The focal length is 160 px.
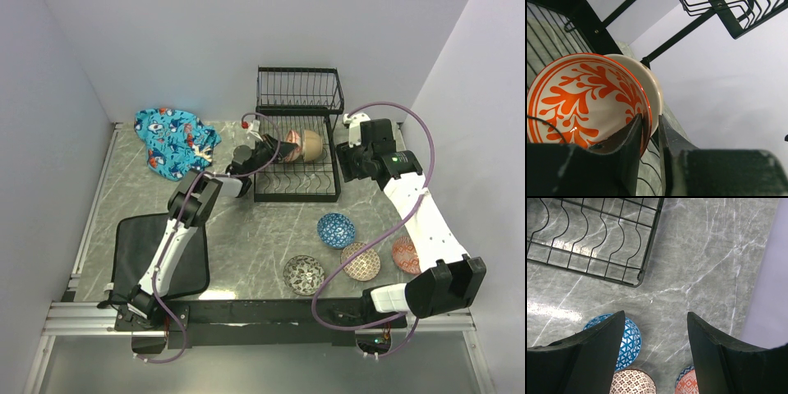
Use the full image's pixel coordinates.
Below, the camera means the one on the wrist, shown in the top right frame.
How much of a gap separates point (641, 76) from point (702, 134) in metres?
0.51

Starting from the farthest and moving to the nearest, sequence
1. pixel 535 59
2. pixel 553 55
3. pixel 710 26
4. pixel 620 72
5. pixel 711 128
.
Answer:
pixel 711 128 → pixel 710 26 → pixel 553 55 → pixel 535 59 → pixel 620 72

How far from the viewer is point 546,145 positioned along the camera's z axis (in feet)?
0.11

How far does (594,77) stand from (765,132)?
0.62 meters

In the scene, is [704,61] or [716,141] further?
[716,141]

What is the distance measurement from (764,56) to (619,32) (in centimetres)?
46.7

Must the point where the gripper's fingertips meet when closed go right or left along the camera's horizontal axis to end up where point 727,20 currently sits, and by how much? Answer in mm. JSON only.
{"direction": "right", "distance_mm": 107}

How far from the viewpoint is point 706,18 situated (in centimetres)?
23.6

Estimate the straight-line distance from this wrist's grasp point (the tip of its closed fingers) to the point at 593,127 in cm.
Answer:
6.2

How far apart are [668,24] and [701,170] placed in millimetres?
604

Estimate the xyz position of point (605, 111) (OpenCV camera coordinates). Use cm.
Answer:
(-5.4, 1.3, 16.7)

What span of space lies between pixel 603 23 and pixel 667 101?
1.266 ft

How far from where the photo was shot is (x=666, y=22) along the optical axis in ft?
1.86

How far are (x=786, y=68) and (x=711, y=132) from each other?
321mm

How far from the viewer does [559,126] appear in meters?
0.15

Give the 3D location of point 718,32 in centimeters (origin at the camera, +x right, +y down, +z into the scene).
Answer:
(20.6, -22.4, 53.2)

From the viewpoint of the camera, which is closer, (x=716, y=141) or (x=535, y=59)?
(x=535, y=59)

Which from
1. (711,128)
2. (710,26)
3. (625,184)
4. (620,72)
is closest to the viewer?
(625,184)

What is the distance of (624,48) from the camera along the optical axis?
529 mm

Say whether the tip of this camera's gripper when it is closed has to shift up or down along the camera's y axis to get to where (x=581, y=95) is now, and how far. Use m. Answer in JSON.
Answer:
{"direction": "up", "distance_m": 0.021}

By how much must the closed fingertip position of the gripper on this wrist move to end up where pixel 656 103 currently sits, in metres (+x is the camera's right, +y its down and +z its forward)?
(0.005, -0.012, 0.025)

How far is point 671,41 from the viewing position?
25.5 cm

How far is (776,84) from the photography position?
0.52 metres

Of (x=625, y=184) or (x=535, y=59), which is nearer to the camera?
(x=625, y=184)

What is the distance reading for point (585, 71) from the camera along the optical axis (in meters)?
0.15

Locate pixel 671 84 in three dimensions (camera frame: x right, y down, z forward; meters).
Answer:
(0.055, -0.053, 0.599)

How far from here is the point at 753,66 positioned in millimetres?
527
